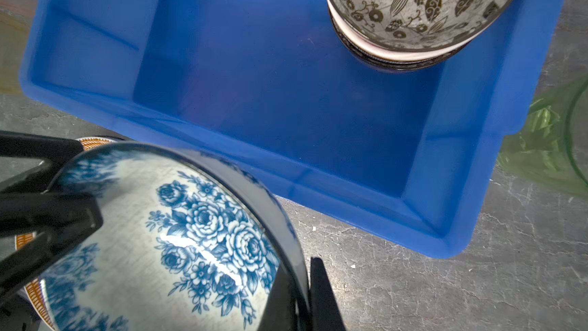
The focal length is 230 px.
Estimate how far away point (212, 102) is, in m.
0.263
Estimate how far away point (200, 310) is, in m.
0.127
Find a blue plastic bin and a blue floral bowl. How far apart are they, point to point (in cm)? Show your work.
Blue plastic bin: at (184, 47), depth ≈ 27.2 cm
Blue floral bowl: at (161, 287), depth ≈ 12.6 cm
Gap in the image plane ≈ 19.3 cm
Depth gap = 27.2 - 12.6 = 14.6 cm
Distance = sqrt(gap in the image plane^2 + depth gap^2) = sqrt(19.3^2 + 14.6^2) = 24.2 cm
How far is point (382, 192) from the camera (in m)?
0.228
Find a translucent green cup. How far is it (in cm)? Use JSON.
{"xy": [571, 149], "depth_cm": 12.9}
